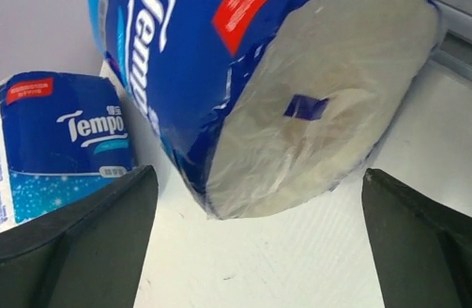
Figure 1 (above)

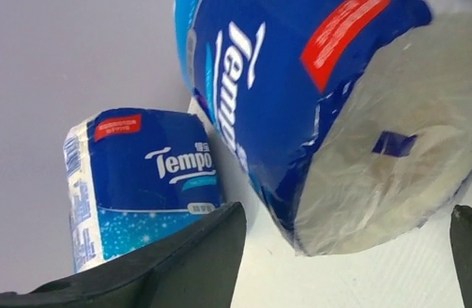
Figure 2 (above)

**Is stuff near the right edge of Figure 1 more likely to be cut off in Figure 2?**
yes

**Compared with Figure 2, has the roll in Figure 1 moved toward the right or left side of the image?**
left

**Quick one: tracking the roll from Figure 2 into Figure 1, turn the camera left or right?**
left

